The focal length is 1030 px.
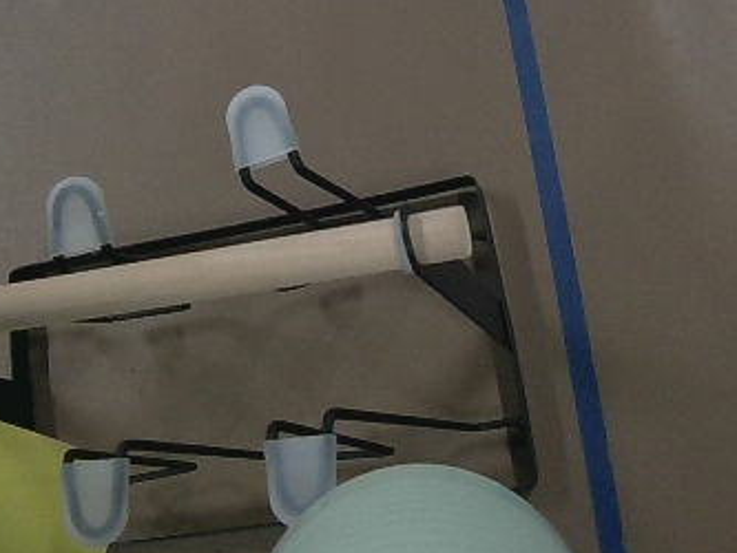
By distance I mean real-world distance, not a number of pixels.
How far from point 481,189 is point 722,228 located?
0.104m

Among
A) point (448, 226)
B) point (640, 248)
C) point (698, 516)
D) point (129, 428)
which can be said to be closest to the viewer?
point (448, 226)

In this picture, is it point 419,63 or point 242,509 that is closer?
point 242,509

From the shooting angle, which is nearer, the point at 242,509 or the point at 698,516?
the point at 698,516

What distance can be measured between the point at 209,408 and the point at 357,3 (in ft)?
0.677

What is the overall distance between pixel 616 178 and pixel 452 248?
195mm

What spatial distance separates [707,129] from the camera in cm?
44.2

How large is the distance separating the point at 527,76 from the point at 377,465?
187mm

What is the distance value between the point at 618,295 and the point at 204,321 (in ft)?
0.611

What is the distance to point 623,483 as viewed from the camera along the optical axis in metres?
0.420

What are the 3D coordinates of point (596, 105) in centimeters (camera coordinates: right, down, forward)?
(10.1, -7.6, 45.6)

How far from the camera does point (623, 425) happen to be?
0.425 m

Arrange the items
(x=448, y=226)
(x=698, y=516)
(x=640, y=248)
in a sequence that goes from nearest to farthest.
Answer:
(x=448, y=226)
(x=698, y=516)
(x=640, y=248)

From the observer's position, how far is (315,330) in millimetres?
463

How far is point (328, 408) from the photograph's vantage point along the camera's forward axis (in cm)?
45.3

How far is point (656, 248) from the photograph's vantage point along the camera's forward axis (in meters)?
0.436

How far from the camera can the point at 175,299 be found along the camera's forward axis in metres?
0.289

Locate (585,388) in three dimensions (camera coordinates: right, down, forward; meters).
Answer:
(0.090, 0.046, 0.431)

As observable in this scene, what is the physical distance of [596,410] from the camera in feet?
1.406

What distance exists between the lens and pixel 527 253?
0.449 metres

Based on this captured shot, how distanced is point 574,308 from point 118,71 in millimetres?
259

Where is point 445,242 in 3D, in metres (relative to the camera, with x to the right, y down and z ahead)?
(0.021, -0.009, 0.274)

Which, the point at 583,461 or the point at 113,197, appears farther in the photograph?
the point at 113,197
